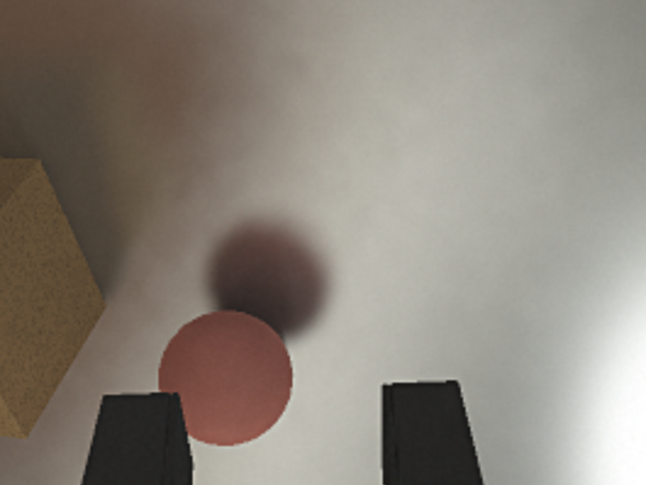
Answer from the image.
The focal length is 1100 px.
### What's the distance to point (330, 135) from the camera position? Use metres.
0.28 metres.

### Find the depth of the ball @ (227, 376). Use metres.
0.31 metres.

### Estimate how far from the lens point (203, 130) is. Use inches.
11 inches.

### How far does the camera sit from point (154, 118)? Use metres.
0.29 metres.

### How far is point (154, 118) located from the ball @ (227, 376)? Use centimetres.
7 centimetres.

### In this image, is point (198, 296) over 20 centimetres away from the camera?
Yep.

